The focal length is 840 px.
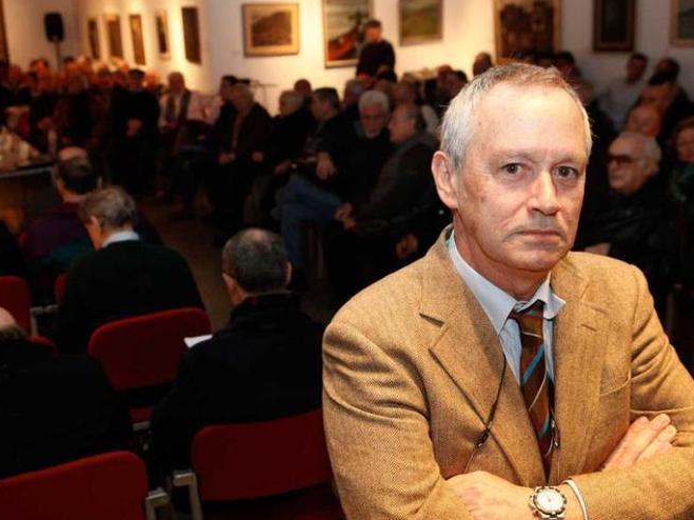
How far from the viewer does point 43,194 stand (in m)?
5.94

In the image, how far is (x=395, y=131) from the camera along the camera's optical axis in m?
5.56

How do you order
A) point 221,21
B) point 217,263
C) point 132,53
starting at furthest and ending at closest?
point 132,53 → point 221,21 → point 217,263

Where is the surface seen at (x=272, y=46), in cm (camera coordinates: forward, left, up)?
(1085, 97, 278)

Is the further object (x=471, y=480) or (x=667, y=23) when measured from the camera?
(x=667, y=23)

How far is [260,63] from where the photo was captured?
1085cm

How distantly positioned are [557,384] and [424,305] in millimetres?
257

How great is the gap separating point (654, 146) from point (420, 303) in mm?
3339

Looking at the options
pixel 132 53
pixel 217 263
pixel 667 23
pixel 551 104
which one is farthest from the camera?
pixel 132 53

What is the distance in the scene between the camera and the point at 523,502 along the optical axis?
4.07ft

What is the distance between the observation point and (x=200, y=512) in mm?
2436

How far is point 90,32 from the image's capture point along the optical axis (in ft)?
54.4

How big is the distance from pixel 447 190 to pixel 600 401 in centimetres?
43

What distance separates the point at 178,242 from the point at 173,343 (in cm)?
481

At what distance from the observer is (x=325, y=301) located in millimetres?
6147

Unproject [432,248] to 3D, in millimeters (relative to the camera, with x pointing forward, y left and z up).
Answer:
(1355, -137, 18)

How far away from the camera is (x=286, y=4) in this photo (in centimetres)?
1080

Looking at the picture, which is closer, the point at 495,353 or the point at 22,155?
the point at 495,353

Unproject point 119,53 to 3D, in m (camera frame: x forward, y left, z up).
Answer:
(15.01, 4.13, 3.75)

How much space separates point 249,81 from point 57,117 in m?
2.95

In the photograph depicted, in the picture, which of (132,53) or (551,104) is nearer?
(551,104)

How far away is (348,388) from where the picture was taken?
1235mm

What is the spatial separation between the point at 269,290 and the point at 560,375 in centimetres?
176
